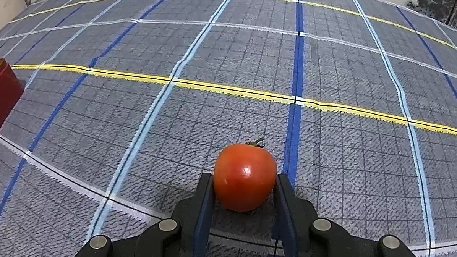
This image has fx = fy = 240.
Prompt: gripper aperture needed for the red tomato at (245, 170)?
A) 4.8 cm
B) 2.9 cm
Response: B

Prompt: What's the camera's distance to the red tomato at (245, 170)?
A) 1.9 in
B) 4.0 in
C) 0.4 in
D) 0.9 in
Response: B

